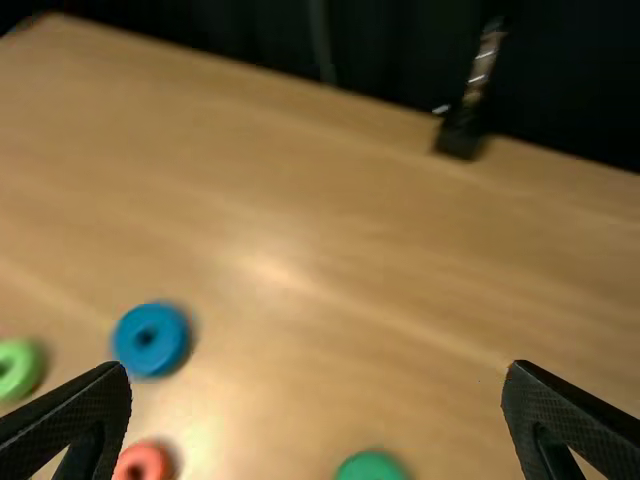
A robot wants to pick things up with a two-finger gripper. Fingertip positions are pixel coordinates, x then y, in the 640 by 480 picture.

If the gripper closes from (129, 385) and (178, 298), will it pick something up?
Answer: Yes

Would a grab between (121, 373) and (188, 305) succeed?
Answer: Yes

